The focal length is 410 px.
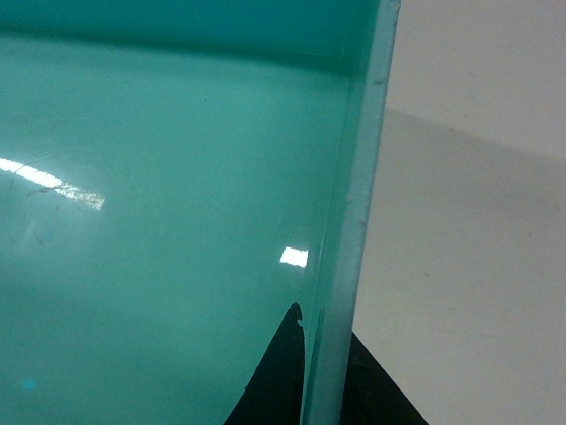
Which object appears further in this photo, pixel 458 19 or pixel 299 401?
pixel 458 19

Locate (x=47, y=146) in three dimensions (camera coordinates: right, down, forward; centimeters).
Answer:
(-11.5, -3.2, 19.7)

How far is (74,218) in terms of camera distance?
0.184m

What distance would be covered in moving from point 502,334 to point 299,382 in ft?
0.439

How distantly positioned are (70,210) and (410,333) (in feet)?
0.532

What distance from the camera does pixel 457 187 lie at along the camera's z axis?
0.190m

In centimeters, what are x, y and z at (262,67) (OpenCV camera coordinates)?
(-1.0, -7.0, 19.9)

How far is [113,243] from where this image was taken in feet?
0.586

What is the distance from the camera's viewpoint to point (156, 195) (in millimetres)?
184

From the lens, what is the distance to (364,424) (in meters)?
0.067

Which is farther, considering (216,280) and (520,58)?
(520,58)

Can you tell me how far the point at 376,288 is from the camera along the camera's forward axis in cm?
18.2

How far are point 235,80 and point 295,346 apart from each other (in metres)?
0.151

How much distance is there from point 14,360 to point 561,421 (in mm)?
226

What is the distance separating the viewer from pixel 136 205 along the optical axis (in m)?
0.183

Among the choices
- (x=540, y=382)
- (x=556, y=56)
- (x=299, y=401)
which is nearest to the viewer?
(x=299, y=401)

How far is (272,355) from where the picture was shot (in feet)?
0.254

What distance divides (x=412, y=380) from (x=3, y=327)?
0.177 metres

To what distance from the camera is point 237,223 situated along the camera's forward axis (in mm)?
177

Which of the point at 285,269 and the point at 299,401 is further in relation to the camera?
the point at 285,269

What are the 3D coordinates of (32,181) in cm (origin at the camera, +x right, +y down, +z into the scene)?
(-11.9, -1.5, 19.2)

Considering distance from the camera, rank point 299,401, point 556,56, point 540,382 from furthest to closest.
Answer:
point 556,56, point 540,382, point 299,401

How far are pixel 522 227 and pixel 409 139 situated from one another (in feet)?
0.214
